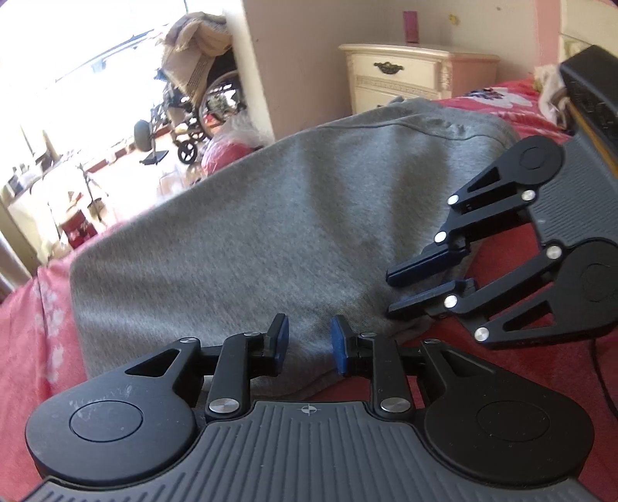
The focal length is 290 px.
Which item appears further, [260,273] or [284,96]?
[284,96]

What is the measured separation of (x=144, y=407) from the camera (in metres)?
0.05

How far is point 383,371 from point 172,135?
1.87 m

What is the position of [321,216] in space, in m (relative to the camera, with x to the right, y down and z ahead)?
(0.009, -0.032, 0.239)

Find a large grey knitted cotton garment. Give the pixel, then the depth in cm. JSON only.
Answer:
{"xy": [278, 216], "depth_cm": 24.4}

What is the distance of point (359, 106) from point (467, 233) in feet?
3.97

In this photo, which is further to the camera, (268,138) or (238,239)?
(268,138)

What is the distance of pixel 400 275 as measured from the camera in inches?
7.39

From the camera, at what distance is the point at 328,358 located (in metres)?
0.16

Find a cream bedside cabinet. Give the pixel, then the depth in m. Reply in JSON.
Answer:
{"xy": [406, 73], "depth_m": 0.852}

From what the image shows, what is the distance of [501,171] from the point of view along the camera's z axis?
0.494 feet

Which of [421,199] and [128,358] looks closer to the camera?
[128,358]

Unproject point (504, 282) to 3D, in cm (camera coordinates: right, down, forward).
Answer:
(9.6, 1.3, 12.1)

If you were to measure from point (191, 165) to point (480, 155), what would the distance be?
1.76 meters

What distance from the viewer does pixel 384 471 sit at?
39 millimetres

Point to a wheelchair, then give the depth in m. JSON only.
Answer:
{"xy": [197, 112], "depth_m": 1.412}

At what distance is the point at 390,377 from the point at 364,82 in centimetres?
126.0

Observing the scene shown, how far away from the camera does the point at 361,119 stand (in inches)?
13.20

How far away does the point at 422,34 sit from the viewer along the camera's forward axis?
101.4 cm

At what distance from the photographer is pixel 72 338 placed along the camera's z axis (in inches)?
7.46
